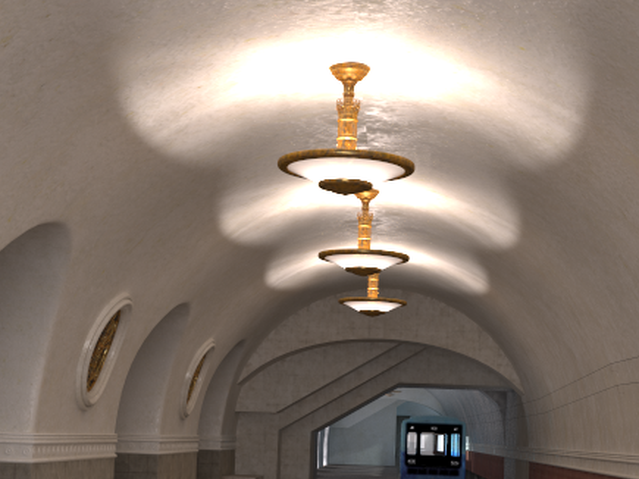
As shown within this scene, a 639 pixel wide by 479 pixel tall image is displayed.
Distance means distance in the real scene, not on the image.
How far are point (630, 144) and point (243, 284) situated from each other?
982cm

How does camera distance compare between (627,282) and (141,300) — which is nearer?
(627,282)

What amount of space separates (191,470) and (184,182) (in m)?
9.21

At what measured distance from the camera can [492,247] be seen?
616 inches

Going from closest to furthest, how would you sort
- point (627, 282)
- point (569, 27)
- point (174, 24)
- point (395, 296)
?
point (569, 27)
point (174, 24)
point (627, 282)
point (395, 296)

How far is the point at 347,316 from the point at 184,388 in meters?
6.05

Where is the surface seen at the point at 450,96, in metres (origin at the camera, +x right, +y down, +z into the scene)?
(1.00, -1.10, 10.04)

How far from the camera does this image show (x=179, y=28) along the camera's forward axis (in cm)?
819

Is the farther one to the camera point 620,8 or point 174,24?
point 174,24

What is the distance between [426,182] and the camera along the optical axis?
44.5 feet

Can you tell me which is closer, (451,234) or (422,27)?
(422,27)

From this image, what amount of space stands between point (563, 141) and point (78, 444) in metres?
5.88

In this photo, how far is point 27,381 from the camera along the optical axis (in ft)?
37.1

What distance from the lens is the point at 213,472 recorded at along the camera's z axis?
22995 millimetres

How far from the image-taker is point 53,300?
36.3 ft

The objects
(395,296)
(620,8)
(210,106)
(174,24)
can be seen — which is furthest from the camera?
(395,296)

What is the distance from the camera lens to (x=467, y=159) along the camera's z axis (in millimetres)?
11932

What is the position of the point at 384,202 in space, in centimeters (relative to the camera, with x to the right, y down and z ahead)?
(75, -43, 1508)

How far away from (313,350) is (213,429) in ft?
8.79

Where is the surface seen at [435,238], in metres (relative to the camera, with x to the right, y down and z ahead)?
(1.51, -0.01, 16.99)

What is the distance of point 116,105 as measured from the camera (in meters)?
8.93

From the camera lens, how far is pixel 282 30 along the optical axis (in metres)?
8.71

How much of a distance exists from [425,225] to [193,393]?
5037 mm
